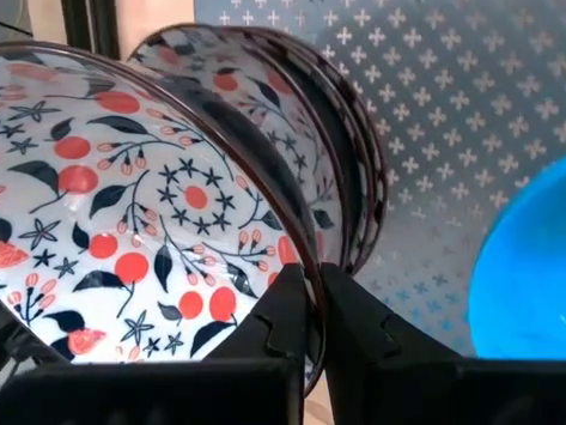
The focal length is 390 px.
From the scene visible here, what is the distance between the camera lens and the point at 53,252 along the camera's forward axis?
161mm

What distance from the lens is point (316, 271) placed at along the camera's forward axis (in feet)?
0.302

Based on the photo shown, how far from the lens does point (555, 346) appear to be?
0.153 m

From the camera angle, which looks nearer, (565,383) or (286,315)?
(565,383)

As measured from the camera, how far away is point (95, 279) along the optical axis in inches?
6.43

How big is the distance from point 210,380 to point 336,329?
1.80 inches

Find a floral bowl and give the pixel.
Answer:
(114, 200)

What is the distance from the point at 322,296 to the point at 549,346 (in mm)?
119

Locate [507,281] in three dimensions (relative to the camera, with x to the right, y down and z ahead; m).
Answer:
(0.080, 0.025, 0.140)

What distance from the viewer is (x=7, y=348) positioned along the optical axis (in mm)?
338

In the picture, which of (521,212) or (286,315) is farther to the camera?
(521,212)

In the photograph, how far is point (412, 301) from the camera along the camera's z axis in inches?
8.59

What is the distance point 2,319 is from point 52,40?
0.395m

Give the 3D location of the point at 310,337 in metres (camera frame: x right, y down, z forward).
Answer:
(0.006, 0.030, 0.093)

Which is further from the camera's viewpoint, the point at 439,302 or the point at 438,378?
the point at 439,302

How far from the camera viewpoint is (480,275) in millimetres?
127

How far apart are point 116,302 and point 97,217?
0.037 m

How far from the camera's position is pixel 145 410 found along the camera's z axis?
36mm
